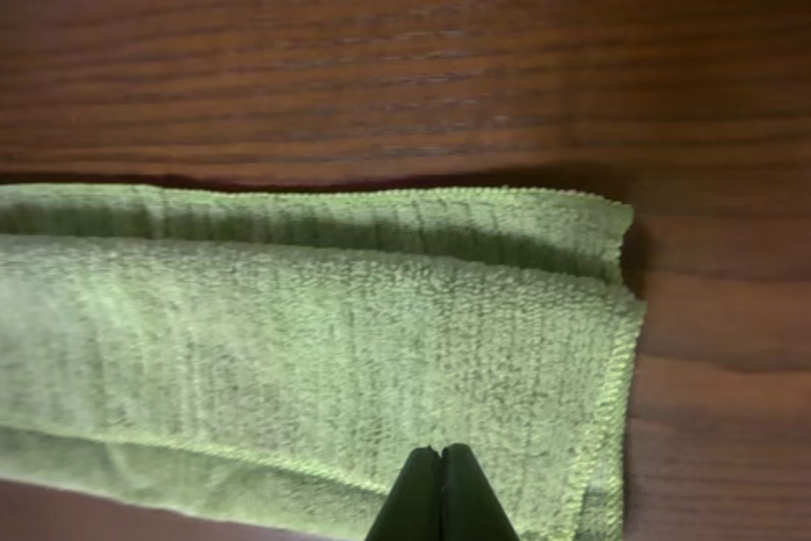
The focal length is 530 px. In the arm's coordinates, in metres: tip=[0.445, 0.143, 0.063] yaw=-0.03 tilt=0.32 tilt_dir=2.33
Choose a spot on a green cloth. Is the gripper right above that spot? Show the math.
Green cloth: pixel (200, 352)
Going straight down, the gripper lands at: (479, 379)
Offset right in the image ~ -0.093 m
Offset up in the image ~ -0.002 m
Image right, in the arm's axes = (cos(yaw), sin(yaw)) = (cos(-0.03), sin(-0.03)) = (1.000, -0.030)
Image up, in the arm's axes = (-sin(yaw), cos(yaw)) = (0.030, 1.000)
Move = offset right * image right + offset up * image up = -0.093 * (1.000, -0.030) + (-0.002) * (0.030, 1.000) = (-0.093, 0.001) m
Goal = tip + move = (0.445, 0.143) + (-0.093, 0.001) = (0.352, 0.144) m
Length of the move = sqrt((-0.093)**2 + 0.001**2) = 0.093 m
Lined up (within 0.02 m)? 0.093 >= 0.02, so no
